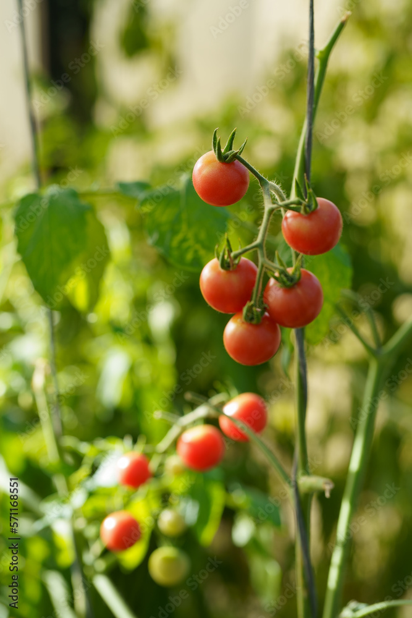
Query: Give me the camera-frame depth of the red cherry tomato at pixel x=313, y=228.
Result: 29.9 centimeters.
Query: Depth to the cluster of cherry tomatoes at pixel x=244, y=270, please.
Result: 31.9 centimeters.
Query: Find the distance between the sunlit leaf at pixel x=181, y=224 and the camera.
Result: 39.0 centimeters.
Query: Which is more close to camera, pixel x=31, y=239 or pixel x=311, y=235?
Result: Pixel x=311, y=235.
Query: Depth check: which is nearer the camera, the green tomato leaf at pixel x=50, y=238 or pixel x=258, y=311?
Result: Pixel x=258, y=311.
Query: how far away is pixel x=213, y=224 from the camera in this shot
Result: 38.7 centimeters.
